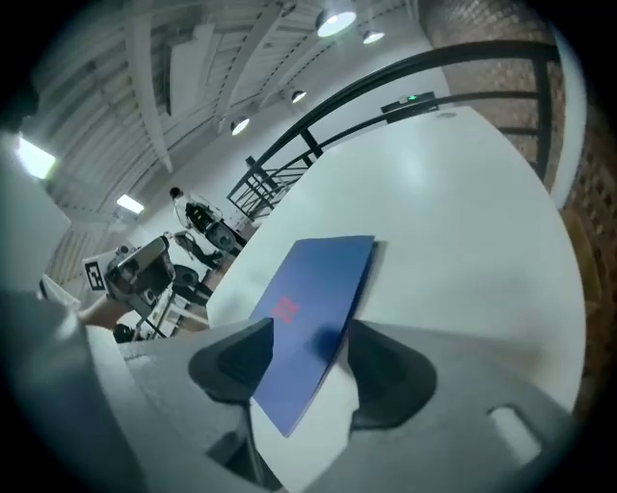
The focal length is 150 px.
Give the depth of the notebook located at 313,298 relative to the camera. Report lengths in m.
roughly 0.147 m
In terms of depth, which comes first from the camera: the point at 302,224 or the point at 413,180?
the point at 413,180
Looking at this photo, is the point at 205,189 or the point at 309,233 farther from where the picture was taken?
the point at 205,189
